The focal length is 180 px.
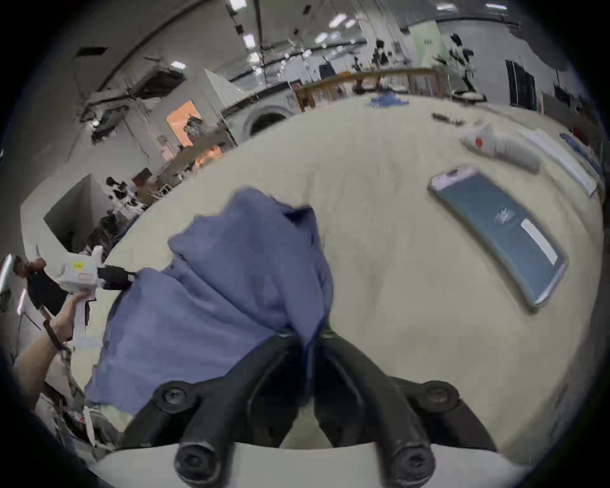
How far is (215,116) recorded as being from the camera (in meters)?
4.45

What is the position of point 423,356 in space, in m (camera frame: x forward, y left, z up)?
(0.074, -0.066, -0.063)

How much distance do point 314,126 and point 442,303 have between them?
555mm

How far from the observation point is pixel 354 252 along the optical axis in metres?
0.14

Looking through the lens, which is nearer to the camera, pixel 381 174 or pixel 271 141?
pixel 381 174

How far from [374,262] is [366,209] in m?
0.06

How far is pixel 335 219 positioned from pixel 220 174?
1.553 ft

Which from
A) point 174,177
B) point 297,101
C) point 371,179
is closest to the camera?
point 371,179

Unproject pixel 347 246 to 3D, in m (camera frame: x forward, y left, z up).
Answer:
(0.147, -0.035, -0.002)

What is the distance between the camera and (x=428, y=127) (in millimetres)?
245

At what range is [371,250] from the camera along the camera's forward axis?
134 millimetres

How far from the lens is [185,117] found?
419.7 centimetres

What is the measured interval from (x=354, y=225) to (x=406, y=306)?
8.5 centimetres

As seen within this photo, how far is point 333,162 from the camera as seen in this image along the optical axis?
256 millimetres

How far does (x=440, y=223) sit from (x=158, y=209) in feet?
3.17

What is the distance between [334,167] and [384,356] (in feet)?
0.78

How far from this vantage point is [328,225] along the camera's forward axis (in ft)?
0.56

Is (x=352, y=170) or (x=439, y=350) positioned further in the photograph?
(x=352, y=170)

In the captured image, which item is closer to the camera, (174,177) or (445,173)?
(445,173)

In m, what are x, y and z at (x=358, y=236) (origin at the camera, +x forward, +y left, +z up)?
(0.148, -0.045, 0.007)

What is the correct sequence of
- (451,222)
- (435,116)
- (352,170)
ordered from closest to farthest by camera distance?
(451,222)
(352,170)
(435,116)

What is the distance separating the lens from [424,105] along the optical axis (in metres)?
0.36

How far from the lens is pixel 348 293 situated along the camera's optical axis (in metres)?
0.12
